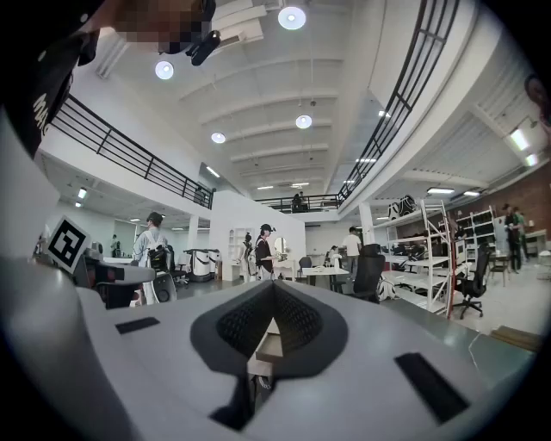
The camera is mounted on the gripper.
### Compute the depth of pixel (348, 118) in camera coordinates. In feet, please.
10.8ft

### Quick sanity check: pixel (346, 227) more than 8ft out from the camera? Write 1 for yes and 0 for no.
1

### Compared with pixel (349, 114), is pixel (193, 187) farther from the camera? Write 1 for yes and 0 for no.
1

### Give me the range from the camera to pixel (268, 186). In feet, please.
28.6ft

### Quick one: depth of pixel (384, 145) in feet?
7.4ft

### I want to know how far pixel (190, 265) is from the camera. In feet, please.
11.3ft

